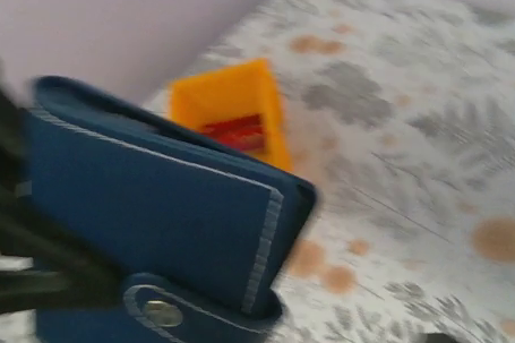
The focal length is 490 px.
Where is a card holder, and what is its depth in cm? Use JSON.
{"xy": [195, 213], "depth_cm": 11.7}
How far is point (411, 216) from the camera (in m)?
0.459
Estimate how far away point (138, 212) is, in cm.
12.2
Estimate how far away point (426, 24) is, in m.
0.603
